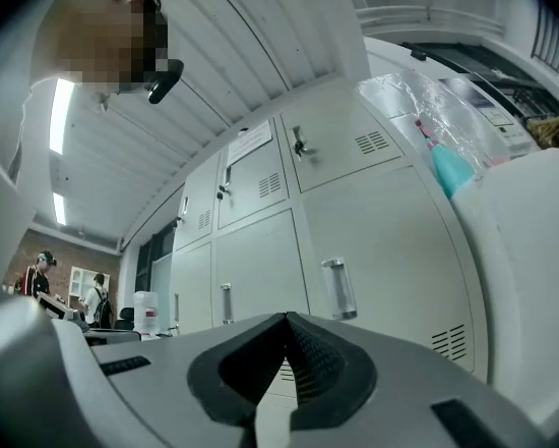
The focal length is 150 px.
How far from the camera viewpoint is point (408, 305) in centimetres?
18.6

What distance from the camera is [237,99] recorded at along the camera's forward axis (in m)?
1.325

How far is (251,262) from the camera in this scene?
375 millimetres

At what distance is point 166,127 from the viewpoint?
1378 mm

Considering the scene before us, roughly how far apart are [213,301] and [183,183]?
195.2 cm

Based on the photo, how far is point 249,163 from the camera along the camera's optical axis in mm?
529

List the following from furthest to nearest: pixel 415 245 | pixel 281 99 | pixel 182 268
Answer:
1. pixel 281 99
2. pixel 182 268
3. pixel 415 245

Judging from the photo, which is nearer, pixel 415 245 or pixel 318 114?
pixel 415 245

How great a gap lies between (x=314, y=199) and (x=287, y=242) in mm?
119

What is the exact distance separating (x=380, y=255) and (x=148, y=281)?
11.546 ft

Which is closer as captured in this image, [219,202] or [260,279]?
[260,279]

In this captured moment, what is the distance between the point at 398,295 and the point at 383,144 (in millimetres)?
337

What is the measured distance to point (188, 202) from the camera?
26.85 inches

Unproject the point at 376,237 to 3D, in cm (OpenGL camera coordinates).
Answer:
(18.0, -2.3, -25.5)

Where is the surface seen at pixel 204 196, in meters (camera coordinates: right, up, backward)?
(-0.312, 0.120, -0.611)

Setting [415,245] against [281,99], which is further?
[281,99]

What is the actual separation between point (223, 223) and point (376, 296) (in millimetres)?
457

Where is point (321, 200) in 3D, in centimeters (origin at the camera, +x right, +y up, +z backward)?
(9.5, 5.5, -33.9)

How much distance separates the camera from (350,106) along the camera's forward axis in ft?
1.322

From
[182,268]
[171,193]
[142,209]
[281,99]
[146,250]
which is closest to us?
[182,268]

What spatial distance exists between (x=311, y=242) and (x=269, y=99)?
67.44 inches

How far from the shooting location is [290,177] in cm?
40.9

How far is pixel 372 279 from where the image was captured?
233 mm
